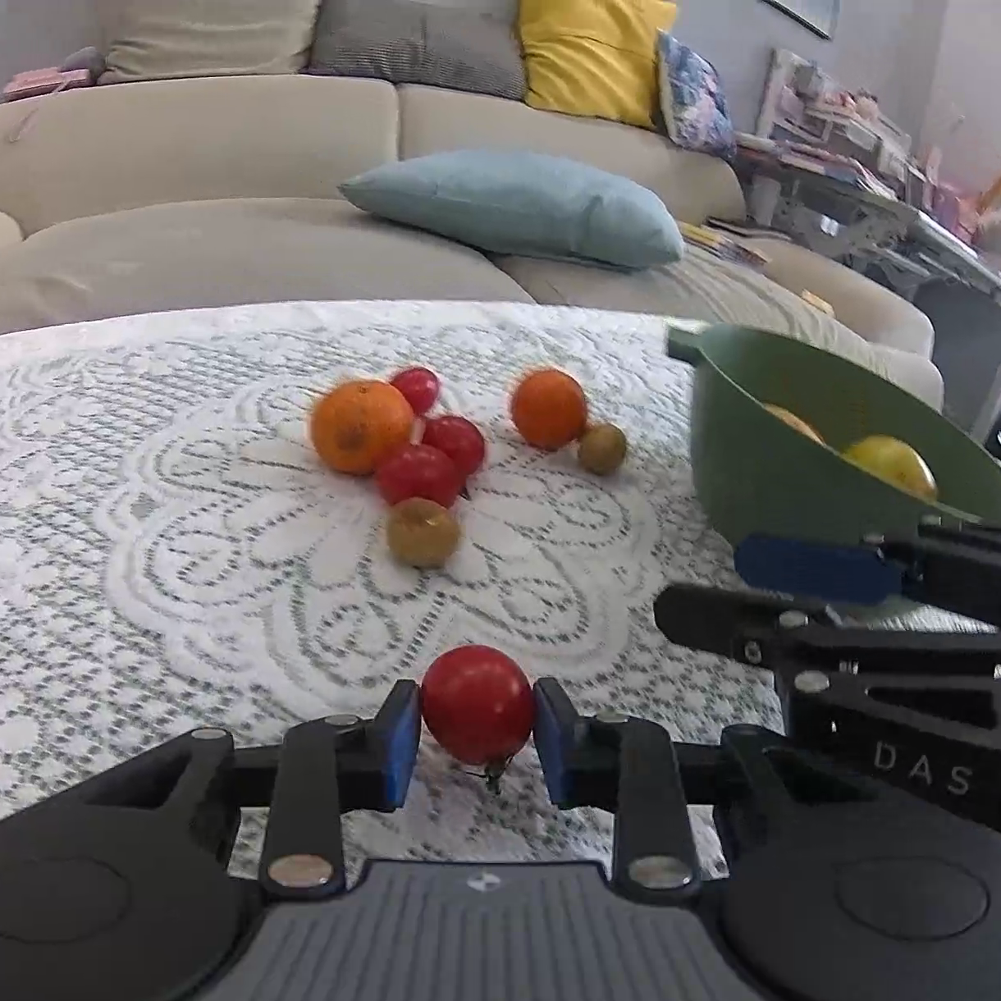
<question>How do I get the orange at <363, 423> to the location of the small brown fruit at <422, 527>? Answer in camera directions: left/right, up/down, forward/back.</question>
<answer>right: 30 mm, down: 46 mm and back: 34 mm</answer>
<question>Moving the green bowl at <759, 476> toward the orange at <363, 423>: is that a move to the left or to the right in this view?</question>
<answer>left</answer>
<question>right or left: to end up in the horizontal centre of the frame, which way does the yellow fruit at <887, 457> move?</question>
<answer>left</answer>
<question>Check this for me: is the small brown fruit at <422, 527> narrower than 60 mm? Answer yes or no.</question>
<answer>yes</answer>
